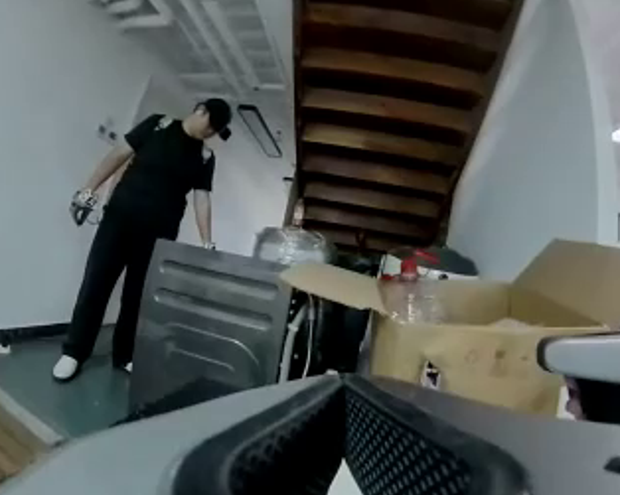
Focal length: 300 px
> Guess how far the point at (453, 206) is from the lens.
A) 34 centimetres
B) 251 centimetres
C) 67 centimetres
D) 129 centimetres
B)
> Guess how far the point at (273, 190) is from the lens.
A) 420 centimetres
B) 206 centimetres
A)
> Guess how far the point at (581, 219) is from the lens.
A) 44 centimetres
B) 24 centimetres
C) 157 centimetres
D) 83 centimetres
D)
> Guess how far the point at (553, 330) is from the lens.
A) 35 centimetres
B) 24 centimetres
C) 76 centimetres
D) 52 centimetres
D)
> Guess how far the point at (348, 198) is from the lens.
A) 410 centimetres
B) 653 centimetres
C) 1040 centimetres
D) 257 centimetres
D)
